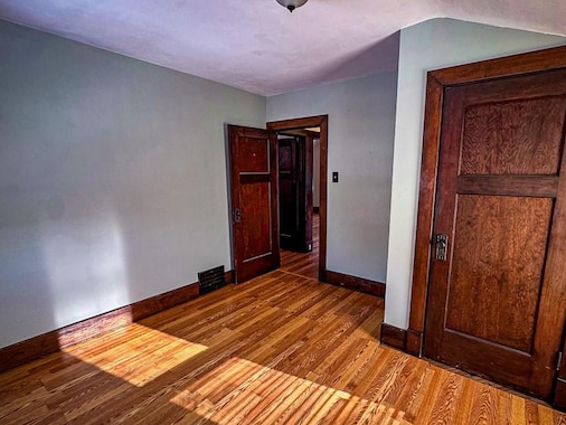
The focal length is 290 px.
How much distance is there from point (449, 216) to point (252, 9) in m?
1.77

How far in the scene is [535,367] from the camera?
1.63 m

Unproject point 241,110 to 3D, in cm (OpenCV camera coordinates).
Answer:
(-48, -121, 353)

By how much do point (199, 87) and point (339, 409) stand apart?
307 centimetres

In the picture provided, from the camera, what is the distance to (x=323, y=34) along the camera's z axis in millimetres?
2059

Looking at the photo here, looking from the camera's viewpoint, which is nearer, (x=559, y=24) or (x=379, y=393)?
(x=559, y=24)

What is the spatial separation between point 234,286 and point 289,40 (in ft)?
8.48

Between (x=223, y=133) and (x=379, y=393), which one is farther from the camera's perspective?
(x=223, y=133)

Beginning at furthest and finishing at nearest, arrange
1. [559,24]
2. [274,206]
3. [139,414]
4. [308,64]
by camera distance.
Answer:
1. [274,206]
2. [308,64]
3. [139,414]
4. [559,24]

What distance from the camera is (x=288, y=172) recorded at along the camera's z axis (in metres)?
4.89

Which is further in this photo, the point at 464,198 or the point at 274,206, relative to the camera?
the point at 274,206

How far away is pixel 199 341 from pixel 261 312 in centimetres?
65

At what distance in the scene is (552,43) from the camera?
146 cm

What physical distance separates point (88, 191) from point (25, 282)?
76 cm

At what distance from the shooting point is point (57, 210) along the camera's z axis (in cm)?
227

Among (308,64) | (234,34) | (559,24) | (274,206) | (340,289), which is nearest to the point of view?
(559,24)

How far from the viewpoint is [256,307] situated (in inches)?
116

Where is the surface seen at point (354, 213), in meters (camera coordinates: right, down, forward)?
(0.81, 0.01, 3.23)

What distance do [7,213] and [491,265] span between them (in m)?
3.19

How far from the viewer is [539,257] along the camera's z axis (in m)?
1.59

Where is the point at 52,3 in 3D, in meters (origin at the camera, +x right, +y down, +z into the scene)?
(-1.31, -1.19, 1.79)

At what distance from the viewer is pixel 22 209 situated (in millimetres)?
2127

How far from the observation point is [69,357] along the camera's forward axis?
7.37ft
